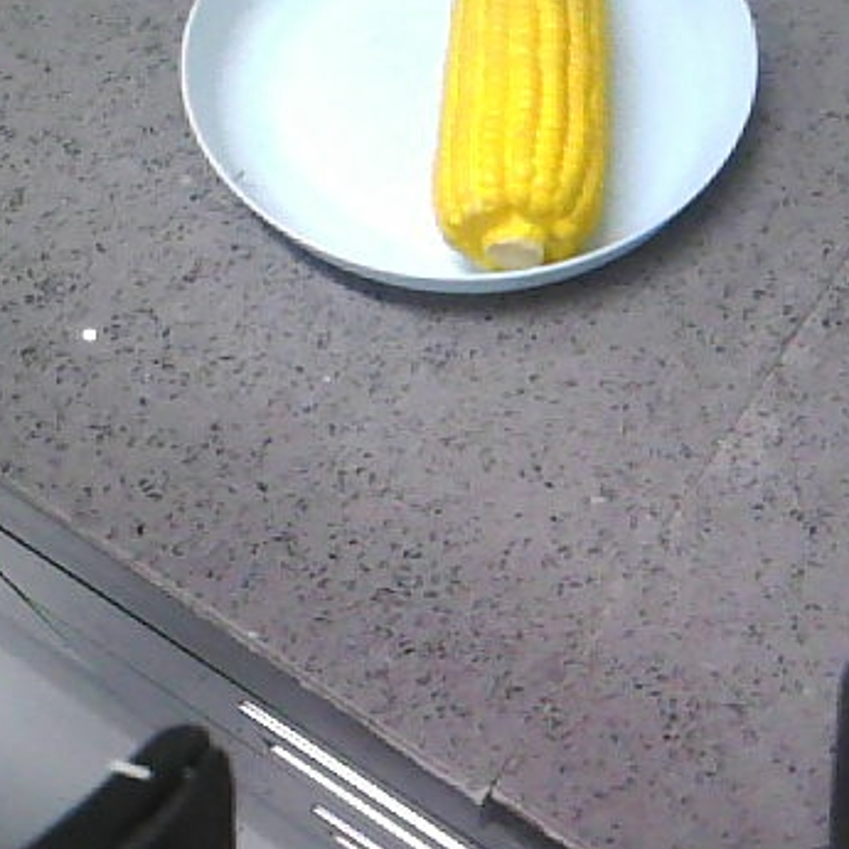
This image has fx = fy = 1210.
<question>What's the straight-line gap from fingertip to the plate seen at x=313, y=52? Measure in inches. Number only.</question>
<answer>13.8</answer>
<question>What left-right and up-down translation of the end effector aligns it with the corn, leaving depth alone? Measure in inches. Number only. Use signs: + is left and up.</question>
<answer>(0.1, 1.5)</answer>
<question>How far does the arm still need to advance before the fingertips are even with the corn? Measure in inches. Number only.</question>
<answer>10.0</answer>
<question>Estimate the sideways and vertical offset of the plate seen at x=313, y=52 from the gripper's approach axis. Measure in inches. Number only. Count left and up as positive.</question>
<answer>(2.9, 2.3)</answer>
